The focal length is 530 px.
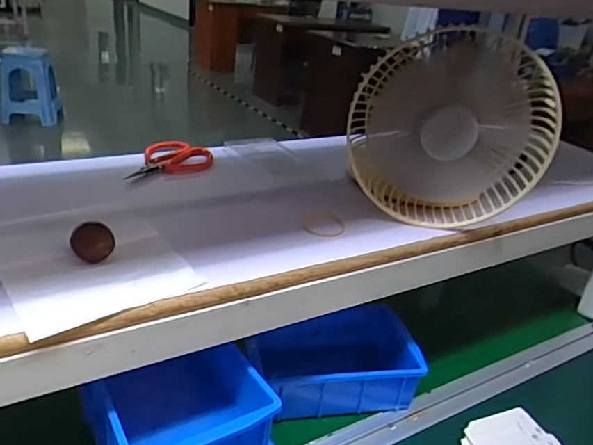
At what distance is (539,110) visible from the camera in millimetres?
526

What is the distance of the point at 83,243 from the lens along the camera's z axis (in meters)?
0.417

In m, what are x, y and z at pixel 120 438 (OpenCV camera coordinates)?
(-0.134, 0.165, 0.408)

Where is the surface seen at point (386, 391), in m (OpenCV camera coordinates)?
(0.104, 0.195, 0.616)

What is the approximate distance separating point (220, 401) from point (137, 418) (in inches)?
3.08

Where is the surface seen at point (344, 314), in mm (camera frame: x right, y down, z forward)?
(62, 119, 689)

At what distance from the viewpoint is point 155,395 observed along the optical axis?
1.728ft

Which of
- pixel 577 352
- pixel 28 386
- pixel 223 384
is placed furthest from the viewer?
pixel 577 352

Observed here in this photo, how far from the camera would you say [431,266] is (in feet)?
1.789

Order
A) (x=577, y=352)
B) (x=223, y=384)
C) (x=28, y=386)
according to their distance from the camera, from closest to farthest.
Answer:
(x=28, y=386) < (x=223, y=384) < (x=577, y=352)

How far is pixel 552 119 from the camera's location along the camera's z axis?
1.632 feet

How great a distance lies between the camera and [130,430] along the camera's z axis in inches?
19.09

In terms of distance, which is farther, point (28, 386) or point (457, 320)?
point (457, 320)

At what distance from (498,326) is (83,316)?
0.824 m

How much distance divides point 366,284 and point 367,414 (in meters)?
0.188

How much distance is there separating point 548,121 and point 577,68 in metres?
2.332

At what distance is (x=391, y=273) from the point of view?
528mm

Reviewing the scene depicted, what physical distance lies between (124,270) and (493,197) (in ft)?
1.231

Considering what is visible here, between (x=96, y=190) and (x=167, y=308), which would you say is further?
(x=96, y=190)

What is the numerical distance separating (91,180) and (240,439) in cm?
31.0

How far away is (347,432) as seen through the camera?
596 mm

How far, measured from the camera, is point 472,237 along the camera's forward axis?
1.878 ft

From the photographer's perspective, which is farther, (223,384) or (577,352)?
(577,352)
